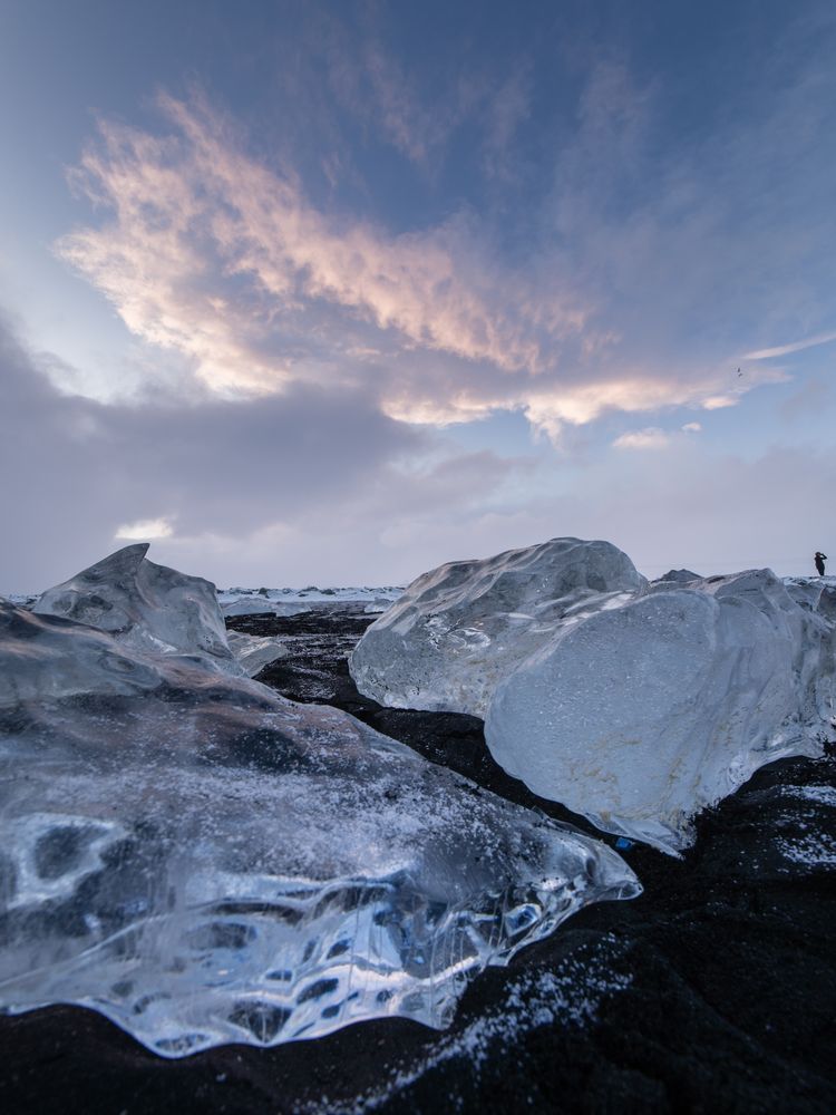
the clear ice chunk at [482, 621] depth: 188.3 cm
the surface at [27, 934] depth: 85.8 cm
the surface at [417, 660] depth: 192.3 cm
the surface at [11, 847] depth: 91.6 cm
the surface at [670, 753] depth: 123.9 cm
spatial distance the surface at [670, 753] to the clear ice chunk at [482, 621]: 75.1 cm
